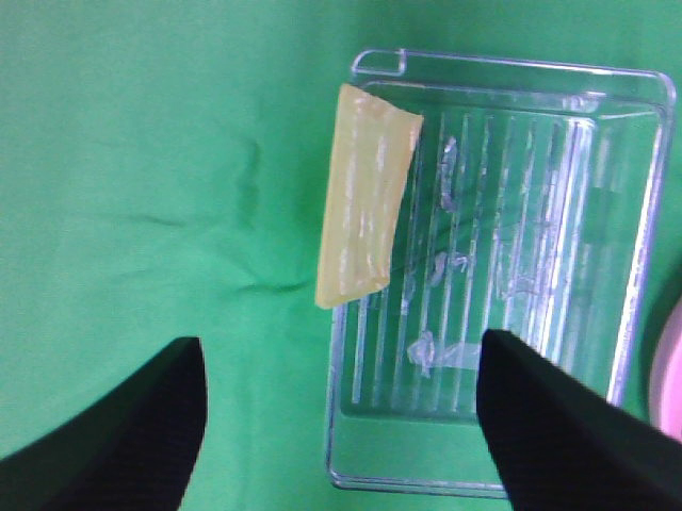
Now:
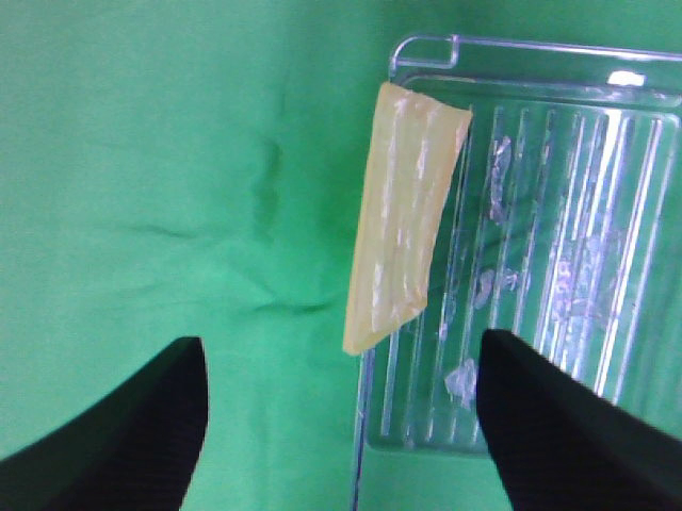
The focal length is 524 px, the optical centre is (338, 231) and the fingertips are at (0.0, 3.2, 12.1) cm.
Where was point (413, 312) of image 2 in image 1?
[377, 286]
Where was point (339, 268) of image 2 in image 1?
[313, 253]
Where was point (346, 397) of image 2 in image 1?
[320, 368]
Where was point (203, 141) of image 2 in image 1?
[192, 140]
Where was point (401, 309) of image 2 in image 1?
[366, 282]
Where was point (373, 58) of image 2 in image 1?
[337, 68]
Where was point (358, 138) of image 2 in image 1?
[328, 139]
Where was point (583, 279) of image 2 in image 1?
[522, 260]
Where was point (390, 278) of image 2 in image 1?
[355, 253]
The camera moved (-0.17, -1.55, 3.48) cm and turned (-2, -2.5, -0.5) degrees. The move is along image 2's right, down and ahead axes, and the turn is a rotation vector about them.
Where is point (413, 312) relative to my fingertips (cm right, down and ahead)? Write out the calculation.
In image 1: (377, 286)
Lens distortion: small
With the camera's turn undone = (377, 286) rotated by (2, 2.5, 0.5) degrees = (400, 268)
Disparity in y = 268 - 312 = -44 px
Pixels from centre = 268 - 231 = 37 px
Depth = (focal length · move down - pixels from centre · move ahead) / disparity = (524 · (-1.55) - 37 · 3.48) / (-44) = (-812.2 - 128.76) / (-44) = -940.96 / (-44) = 21.4 cm
Right of the camera = (x - centre x) · depth / focal length = (413 - 338) · 21.4 / 524 = 3.1 cm
Down from the camera = (y - centre y) · depth / focal length = (312 - 231) · 21.4 / 524 = 3.3 cm
From the fingertips = (right, down, depth) - fingertips = (3.1, 3.3, 21.4) - (0.0, 3.2, 12.1) = (3.1, 0.1, 9.3) cm
Between the fingers? no
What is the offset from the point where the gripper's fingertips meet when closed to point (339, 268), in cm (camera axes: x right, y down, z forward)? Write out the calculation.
In image 1: (313, 253)
Lens distortion: small
With the camera's turn undone = (313, 253) rotated by (2, 2.5, 0.5) degrees = (336, 235)
Disparity in y = 235 - 268 = -33 px
Pixels from centre = 235 - 231 = 4 px
Depth = (focal length · move down - pixels from centre · move ahead) / disparity = (524 · (-1.55) - 4 · 3.48) / (-33) = (-812.2 - 13.92) / (-33) = -826.12 / (-33) = 25.0 cm
Right of the camera = (x - centre x) · depth / focal length = (339 - 338) · 25.0 / 524 = 0.0 cm
Down from the camera = (y - centre y) · depth / focal length = (268 - 231) · 25.0 / 524 = 1.8 cm
From the fingertips = (right, down, depth) - fingertips = (0.0, 1.8, 25.0) - (0.0, 3.2, 12.1) = (0.0, -1.4, 12.9) cm
Between the fingers? no
